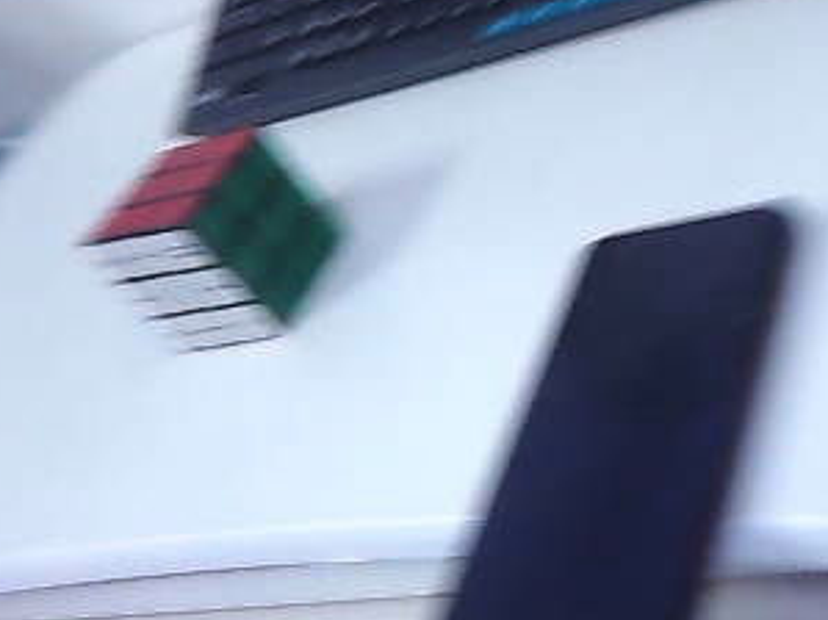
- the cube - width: 0.07 m.
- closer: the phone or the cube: The phone.
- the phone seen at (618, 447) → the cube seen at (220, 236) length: 0.20 m.
